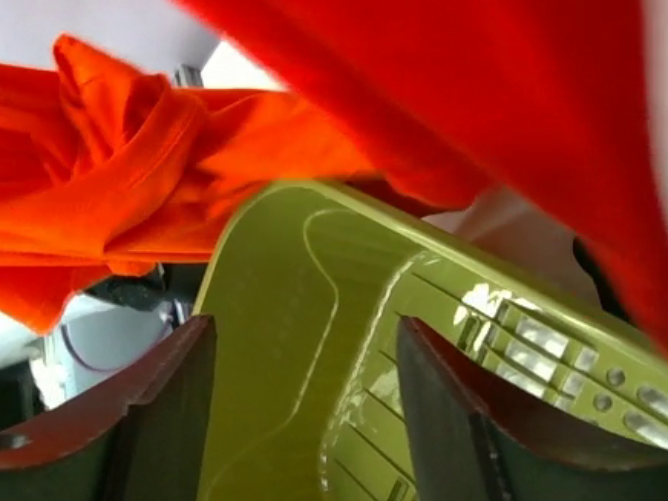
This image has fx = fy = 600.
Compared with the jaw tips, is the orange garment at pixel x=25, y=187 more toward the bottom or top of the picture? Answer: top
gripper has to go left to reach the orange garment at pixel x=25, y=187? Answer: yes
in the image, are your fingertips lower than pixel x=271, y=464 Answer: no
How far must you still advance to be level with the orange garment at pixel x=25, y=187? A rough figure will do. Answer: 0.15 metres
